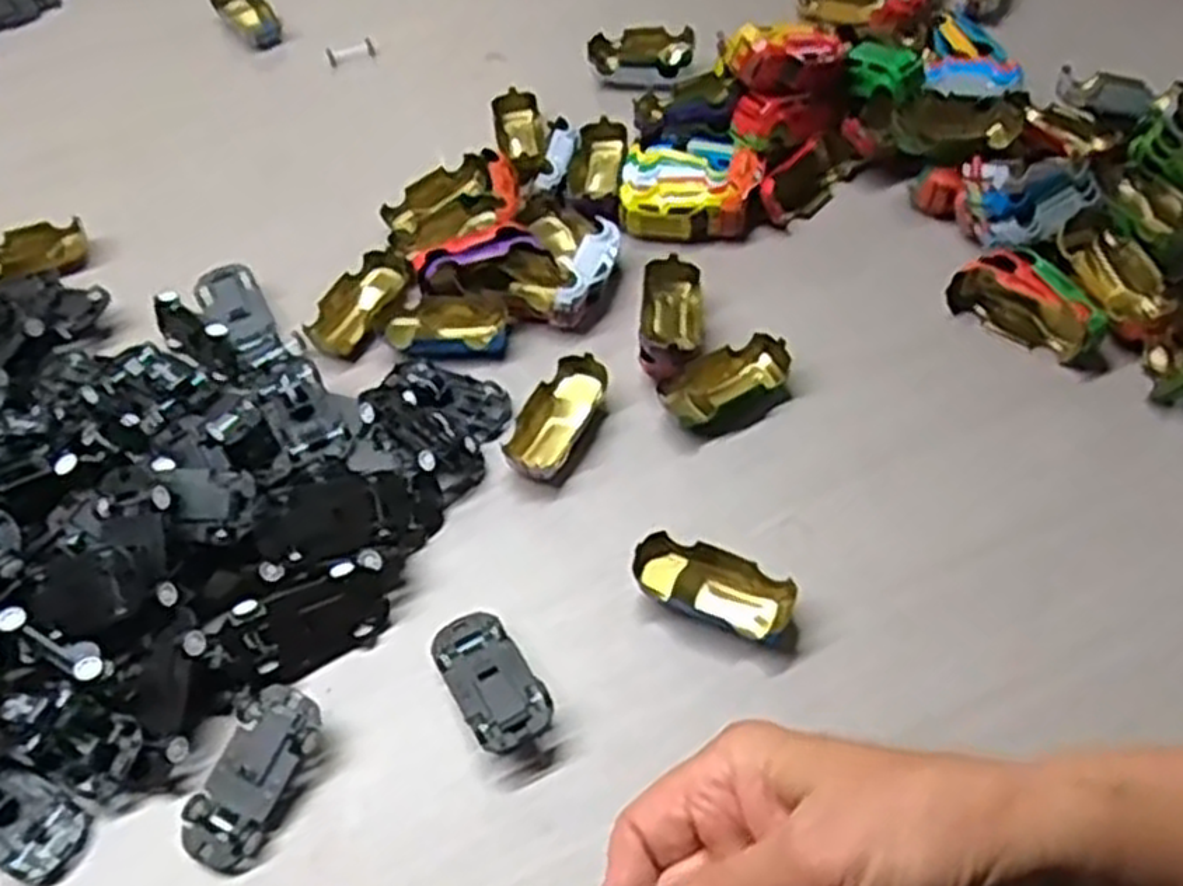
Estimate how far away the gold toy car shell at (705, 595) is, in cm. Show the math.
Opposite edges: (634, 552), (793, 618)
True size ≈ 6.9 cm
Size in pixels = √((793 − 634)² + (618 − 552)²) = 172 px
Focal length ≈ 1010 px
Distance from the camera = focal length × true size ÷ size in pixels = 1010 × 6.9 ÷ 172 = 40.5 cm
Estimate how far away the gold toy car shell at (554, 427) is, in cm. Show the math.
Opposite edges: (593, 355), (525, 477)
True size ≈ 6.4 cm
Size in pixels = √((593 − 525)² + (477 − 355)²) = 140 px
Distance from the camera = focal length × true size ÷ size in pixels = 1010 × 6.4 ÷ 140 = 46.2 cm
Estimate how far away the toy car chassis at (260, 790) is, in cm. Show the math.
Opposite edges: (301, 691), (203, 865)
True size ≈ 7.4 cm
Size in pixels = √((301 − 203)² + (865 − 691)²) = 200 px
Distance from the camera = focal length × true size ÷ size in pixels = 1010 × 7.4 ÷ 200 = 37.4 cm
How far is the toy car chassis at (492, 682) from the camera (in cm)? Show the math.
Opposite edges: (455, 619), (528, 743)
True size ≈ 5.5 cm
Size in pixels = √((528 − 455)² + (743 − 619)²) = 144 px
Distance from the camera = focal length × true size ÷ size in pixels = 1010 × 5.5 ÷ 144 = 38.6 cm
